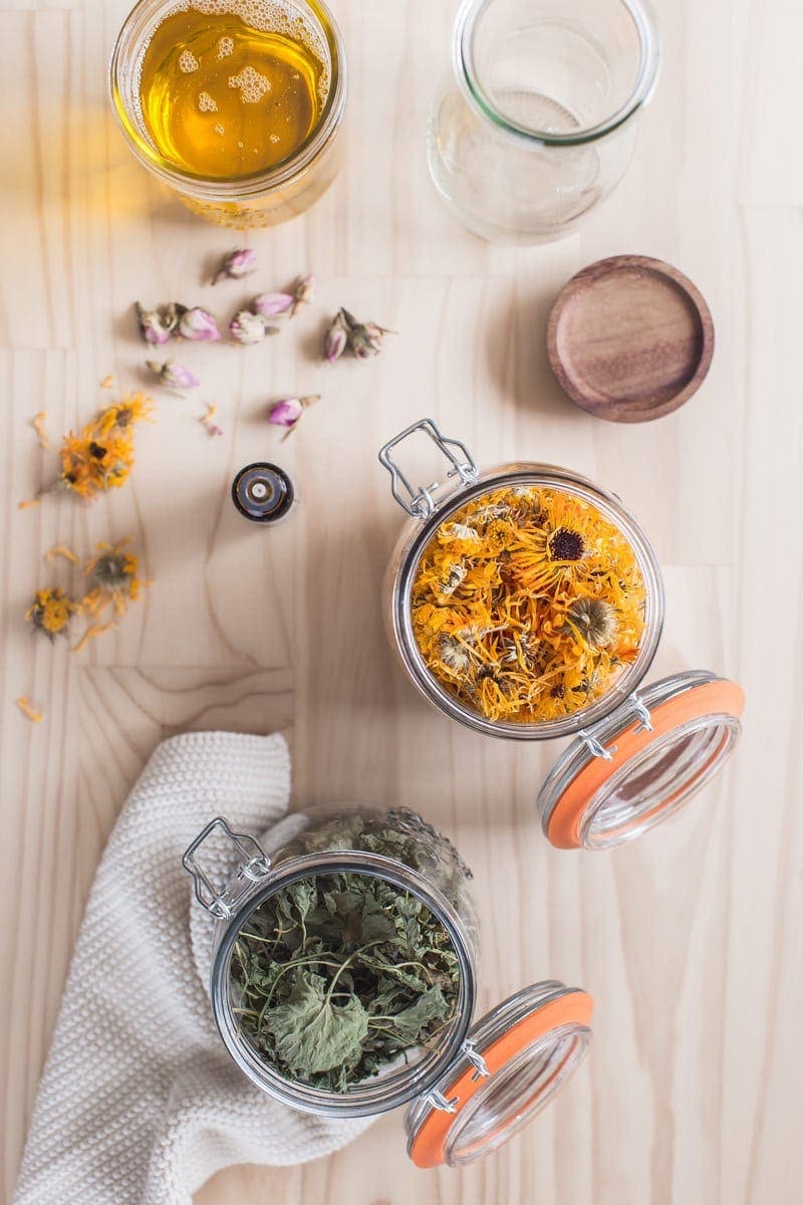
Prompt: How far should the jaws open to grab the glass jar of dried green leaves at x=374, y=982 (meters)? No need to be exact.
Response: 0.11 meters

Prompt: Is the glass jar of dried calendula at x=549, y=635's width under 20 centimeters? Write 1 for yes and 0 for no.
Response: 1

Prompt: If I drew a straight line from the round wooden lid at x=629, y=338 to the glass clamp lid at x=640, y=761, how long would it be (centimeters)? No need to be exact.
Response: 18 centimeters

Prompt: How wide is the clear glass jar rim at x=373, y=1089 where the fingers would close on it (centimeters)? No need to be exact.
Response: 10 centimeters

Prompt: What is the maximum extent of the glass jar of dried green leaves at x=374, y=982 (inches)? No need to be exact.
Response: 6 inches

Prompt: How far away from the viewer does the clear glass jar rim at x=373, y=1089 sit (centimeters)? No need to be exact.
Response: 53 centimeters

